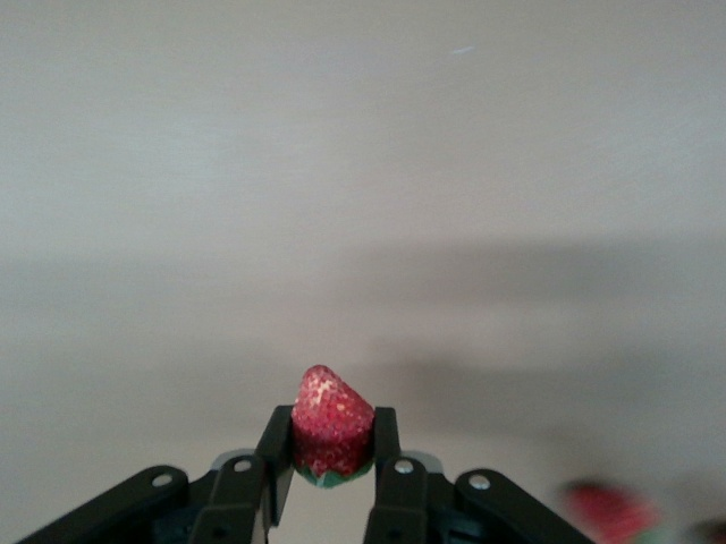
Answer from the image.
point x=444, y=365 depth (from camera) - 23.3 centimeters.
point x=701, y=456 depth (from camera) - 22.8 centimeters.
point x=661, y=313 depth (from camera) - 21.9 centimeters.
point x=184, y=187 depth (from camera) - 23.0 centimeters.
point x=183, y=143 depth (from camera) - 22.7 centimeters.
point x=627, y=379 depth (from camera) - 22.5 centimeters.
